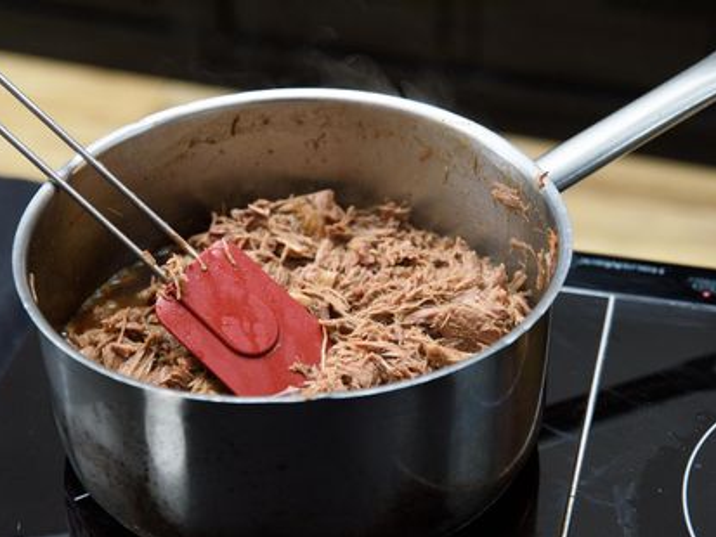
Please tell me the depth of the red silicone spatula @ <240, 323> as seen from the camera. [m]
0.756 m.
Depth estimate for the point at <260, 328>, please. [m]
0.755 m.
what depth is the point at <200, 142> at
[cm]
83.5 cm.
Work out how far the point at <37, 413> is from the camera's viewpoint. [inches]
31.8 in.
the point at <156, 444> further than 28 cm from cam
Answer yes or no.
Yes.
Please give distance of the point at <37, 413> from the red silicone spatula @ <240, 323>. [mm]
102 mm.
